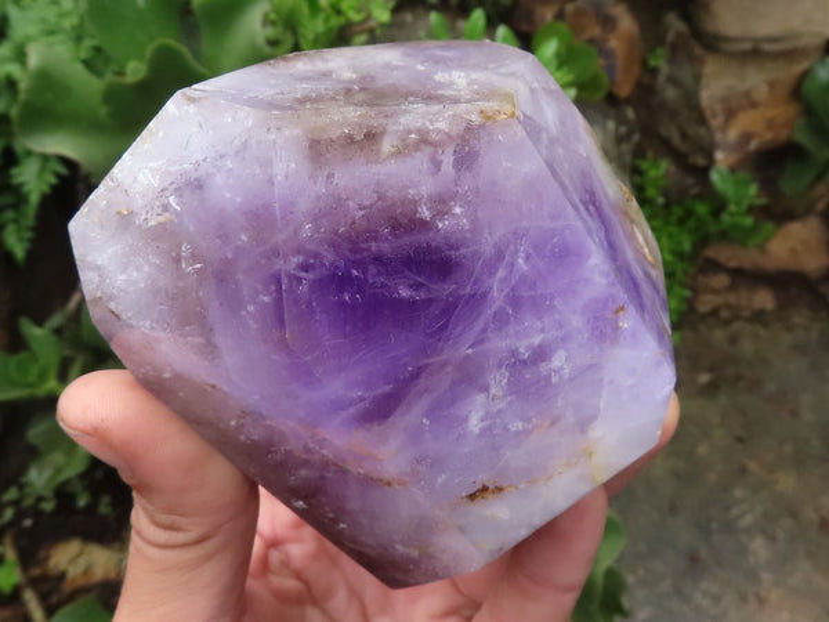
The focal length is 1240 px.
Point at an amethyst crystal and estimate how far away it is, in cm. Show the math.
Pixel: (390, 296)
Endpoints: (125, 155), (655, 433)
Size in the image = sqrt((655 - 125)^2 + (433 - 155)^2) = 598 px
Actual size: about 10.3 cm
Depth = focal length * actual size / size in the image = 1240 * 10.3 / 598 = 21.4 cm
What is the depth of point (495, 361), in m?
0.21
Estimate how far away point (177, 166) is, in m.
0.21
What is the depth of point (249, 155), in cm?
21.1
